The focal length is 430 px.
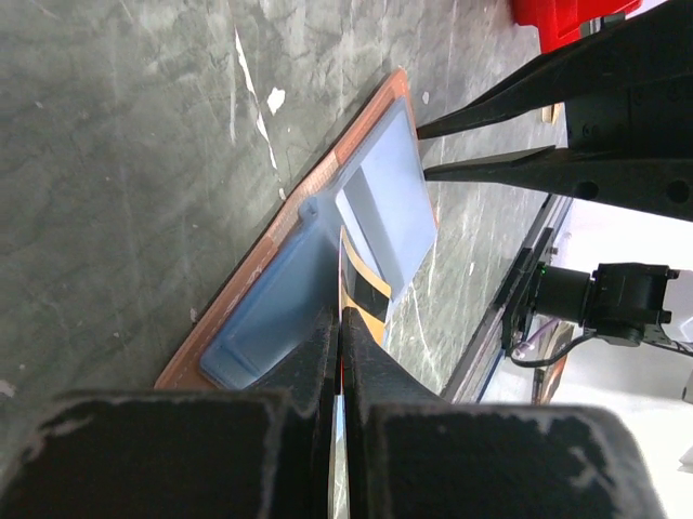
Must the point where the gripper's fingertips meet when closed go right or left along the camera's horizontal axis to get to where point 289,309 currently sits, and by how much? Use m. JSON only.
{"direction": "left", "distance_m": 0.021}

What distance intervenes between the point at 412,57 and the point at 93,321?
0.583 feet

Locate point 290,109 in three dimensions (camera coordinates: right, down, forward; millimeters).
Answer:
(-18, -52, 143)

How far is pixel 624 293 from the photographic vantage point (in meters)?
0.443

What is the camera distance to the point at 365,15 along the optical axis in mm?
167

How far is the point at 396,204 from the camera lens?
195 mm

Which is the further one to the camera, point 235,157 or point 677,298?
point 677,298

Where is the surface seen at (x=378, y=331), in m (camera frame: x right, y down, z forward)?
(0.015, 0.031, 0.193)

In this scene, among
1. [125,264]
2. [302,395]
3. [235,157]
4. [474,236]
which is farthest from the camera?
[474,236]

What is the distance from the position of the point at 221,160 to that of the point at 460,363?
0.308 meters

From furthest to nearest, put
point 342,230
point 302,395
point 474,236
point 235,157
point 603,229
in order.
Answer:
point 603,229
point 474,236
point 342,230
point 235,157
point 302,395

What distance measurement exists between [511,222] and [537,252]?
12.7 cm

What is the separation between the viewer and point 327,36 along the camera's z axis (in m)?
0.151

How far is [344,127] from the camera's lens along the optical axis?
17.0cm

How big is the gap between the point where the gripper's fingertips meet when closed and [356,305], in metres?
0.022

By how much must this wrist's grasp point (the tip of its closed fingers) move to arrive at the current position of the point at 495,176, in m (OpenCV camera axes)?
(0.066, -0.057, 0.041)

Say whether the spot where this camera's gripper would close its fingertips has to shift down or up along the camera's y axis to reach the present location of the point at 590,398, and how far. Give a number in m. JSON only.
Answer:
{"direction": "down", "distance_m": 0.348}

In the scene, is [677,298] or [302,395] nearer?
[302,395]

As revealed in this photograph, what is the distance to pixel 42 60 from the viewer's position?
0.084 m

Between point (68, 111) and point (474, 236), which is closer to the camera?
point (68, 111)

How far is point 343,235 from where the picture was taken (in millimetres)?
166

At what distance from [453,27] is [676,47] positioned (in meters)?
0.132

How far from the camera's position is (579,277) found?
48.7 cm

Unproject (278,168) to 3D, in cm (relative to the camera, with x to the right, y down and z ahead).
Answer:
(-2.3, -3.2, 14.4)

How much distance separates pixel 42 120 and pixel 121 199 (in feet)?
0.074

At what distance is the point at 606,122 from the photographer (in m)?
0.186
